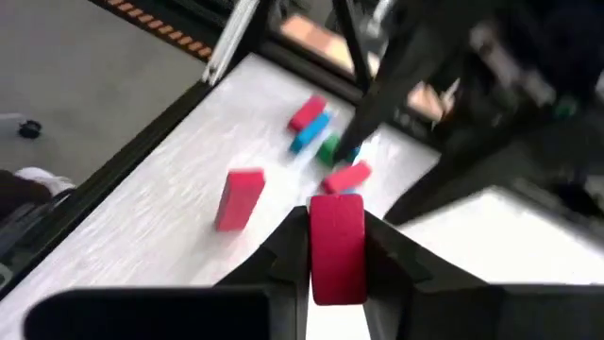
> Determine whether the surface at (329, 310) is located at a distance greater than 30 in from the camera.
No
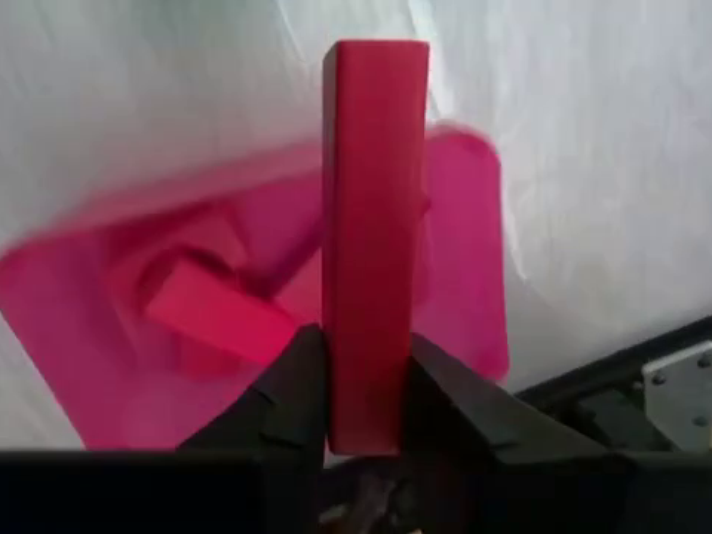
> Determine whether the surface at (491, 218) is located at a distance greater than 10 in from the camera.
No
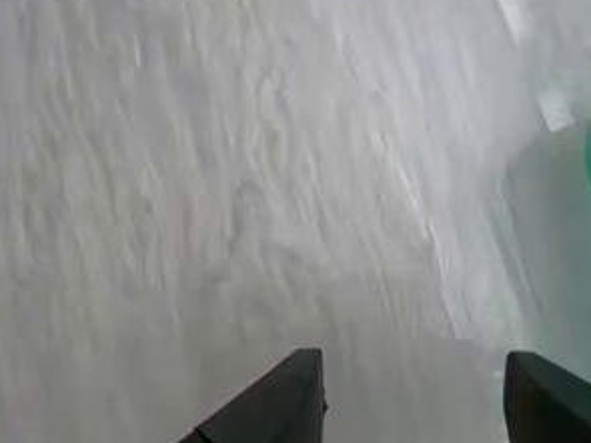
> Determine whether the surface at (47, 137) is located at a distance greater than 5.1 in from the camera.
Yes
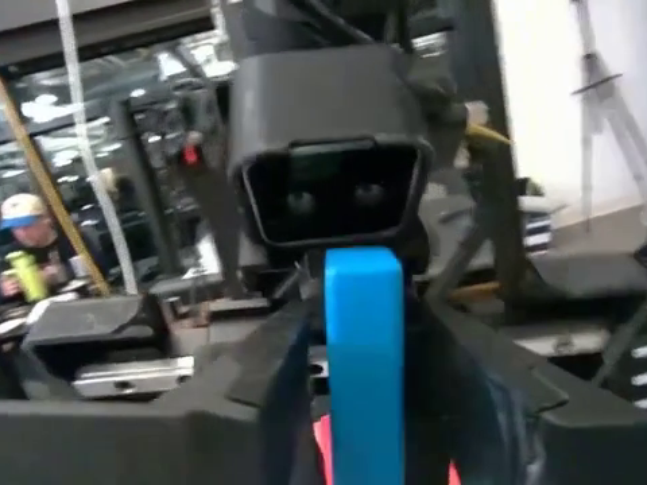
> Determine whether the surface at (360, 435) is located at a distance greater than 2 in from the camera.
Yes
